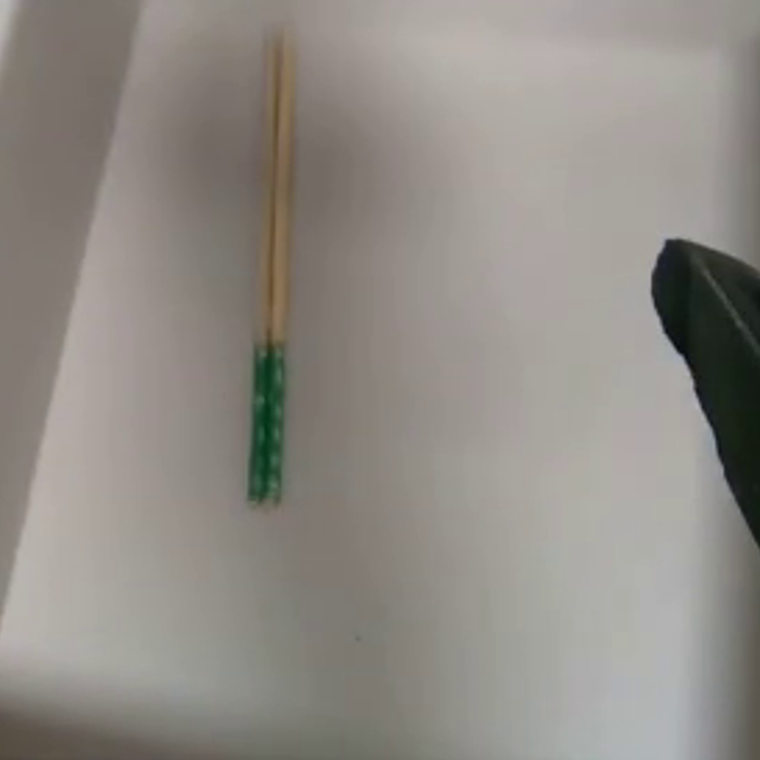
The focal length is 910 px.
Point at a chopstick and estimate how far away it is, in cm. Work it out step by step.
Pixel: (276, 215)
Opposite edges: (264, 502), (281, 35)
Apparent size = sqrt((281 - 264)^2 + (502 - 35)^2) = 467 px
Real size ≈ 23.0 cm
Distance from the camera = focal length * real size / apparent size = 910 * 23.0 / 467 = 44.8 cm
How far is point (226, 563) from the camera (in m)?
0.414
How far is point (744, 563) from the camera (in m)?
0.381
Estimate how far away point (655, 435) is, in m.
0.400
